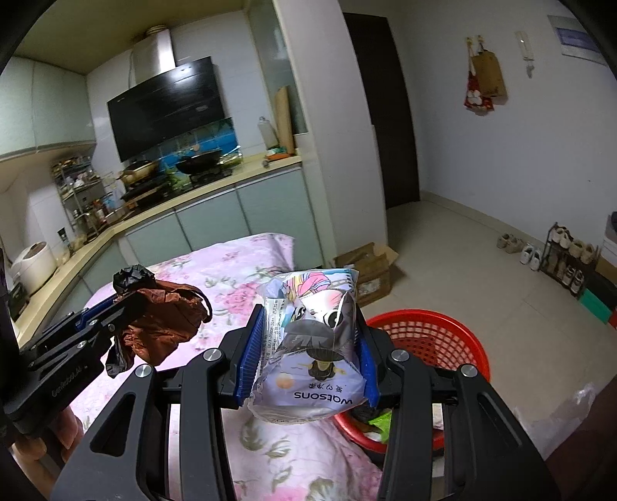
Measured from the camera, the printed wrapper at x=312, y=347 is 84mm away.
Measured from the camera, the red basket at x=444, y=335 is 284mm away.
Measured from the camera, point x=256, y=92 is 1432mm away.
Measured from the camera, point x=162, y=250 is 1189mm away.
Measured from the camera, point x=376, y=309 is 1189mm away.
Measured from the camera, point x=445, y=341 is 284mm away.
